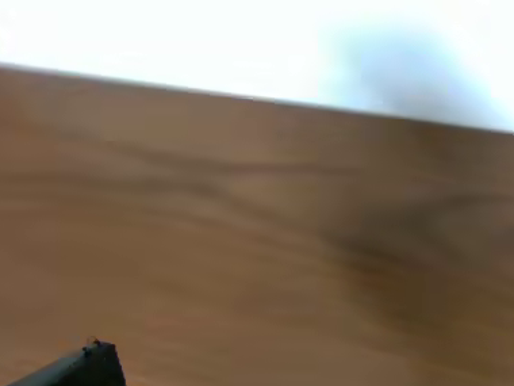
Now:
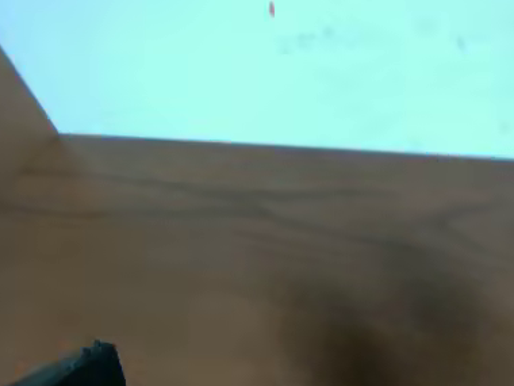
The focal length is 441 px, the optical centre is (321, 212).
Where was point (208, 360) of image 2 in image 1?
[147, 377]
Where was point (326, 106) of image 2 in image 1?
[294, 58]
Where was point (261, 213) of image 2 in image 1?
[215, 191]
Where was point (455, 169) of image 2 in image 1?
[448, 144]
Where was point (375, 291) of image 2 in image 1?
[334, 306]
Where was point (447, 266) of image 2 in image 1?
[420, 278]
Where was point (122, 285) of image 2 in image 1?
[59, 276]
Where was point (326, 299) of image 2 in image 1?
[279, 312]
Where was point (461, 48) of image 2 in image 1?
[467, 2]
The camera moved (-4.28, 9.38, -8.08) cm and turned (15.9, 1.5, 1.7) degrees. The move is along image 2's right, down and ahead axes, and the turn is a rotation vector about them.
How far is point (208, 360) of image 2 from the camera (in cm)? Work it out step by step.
In image 1: (147, 377)
Lens distortion: small
Without the rotation = (147, 377) rotated by (-15.9, -1.5, -1.7) degrees = (111, 547)
Disparity in y = 547 - 360 = 187 px
Pixels from centre = 547 - 212 = 335 px
Depth = (focal length × move down - pixels from centre × move ahead) / disparity = (441 × 9.38 - 335 × (-8.08)) / 187 = (4136.58 - (-2706.8)) / 187 = 6843.38 / 187 = 36.6 cm
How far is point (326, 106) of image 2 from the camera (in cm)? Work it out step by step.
In image 1: (294, 58)
Lens distortion: small
Without the rotation = (294, 58) rotated by (-15.9, -1.5, -1.7) degrees = (282, 187)
Disparity in y = 187 - 106 = 81 px
Pixels from centre = 187 - 212 = -25 px
Depth = (focal length × move down - pixels from centre × move ahead) / disparity = (441 × 9.38 - (-25) × (-8.08)) / 81 = (4136.58 - 202) / 81 = 3934.58 / 81 = 48.6 cm
